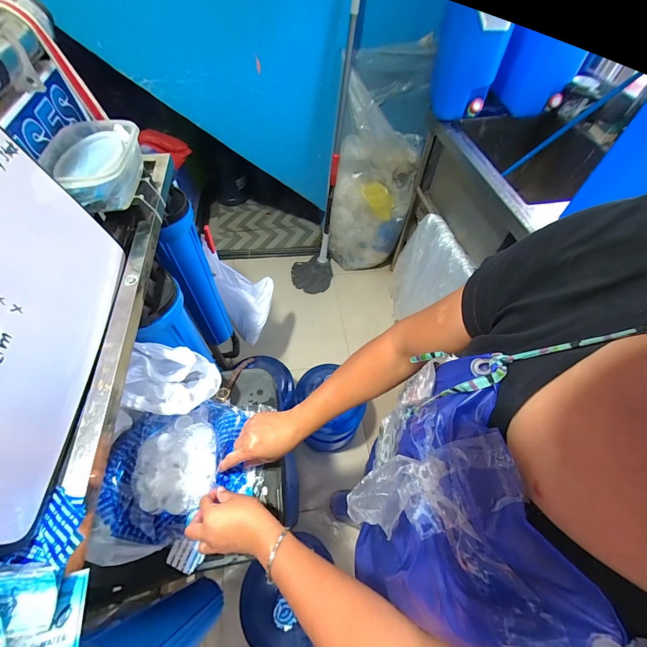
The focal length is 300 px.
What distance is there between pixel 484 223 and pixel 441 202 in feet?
0.867

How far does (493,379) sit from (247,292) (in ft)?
3.133

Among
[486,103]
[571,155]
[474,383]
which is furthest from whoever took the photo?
[571,155]

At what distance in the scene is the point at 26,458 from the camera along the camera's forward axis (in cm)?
28.0

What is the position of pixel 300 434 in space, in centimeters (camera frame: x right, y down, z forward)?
(-3.7, 18.0, 48.9)

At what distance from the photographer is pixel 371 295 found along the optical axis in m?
1.899

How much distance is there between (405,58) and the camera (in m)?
1.253

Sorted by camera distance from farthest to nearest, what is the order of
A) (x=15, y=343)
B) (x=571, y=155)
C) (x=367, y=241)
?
(x=367, y=241)
(x=571, y=155)
(x=15, y=343)

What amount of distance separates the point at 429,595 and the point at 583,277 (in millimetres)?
272

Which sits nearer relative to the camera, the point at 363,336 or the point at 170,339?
the point at 170,339

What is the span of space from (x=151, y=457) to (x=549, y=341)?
0.553 metres

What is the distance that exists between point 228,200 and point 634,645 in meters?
2.372

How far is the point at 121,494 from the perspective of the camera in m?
0.475

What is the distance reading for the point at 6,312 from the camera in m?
0.292

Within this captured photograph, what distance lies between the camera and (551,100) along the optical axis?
1118 mm

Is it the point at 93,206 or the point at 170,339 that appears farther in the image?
the point at 170,339

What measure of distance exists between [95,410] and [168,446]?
18.7 centimetres

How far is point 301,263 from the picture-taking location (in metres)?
1.891

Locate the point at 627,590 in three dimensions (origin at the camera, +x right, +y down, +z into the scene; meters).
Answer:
(0.148, 0.130, 0.147)

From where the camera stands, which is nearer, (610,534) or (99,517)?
(610,534)

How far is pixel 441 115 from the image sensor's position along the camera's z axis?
1158 mm

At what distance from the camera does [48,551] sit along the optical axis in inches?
10.40

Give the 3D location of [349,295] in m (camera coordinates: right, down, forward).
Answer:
(0.159, -0.174, 1.883)
